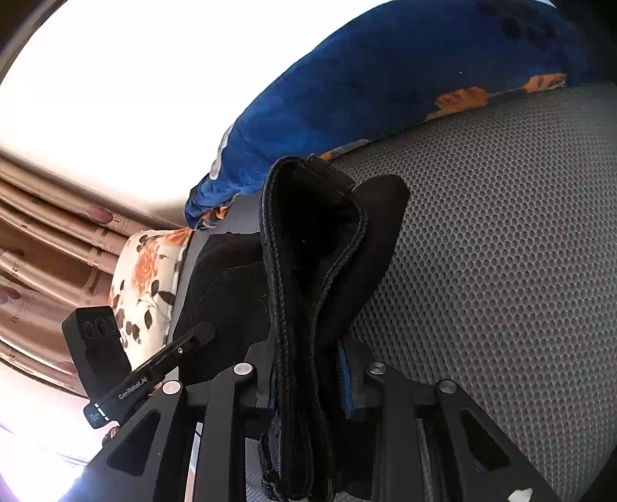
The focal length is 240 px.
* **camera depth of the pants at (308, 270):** 10.7 centimetres
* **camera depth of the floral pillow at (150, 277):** 62.1 centimetres
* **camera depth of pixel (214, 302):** 19.2 centimetres
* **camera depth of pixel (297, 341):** 8.7 centimetres
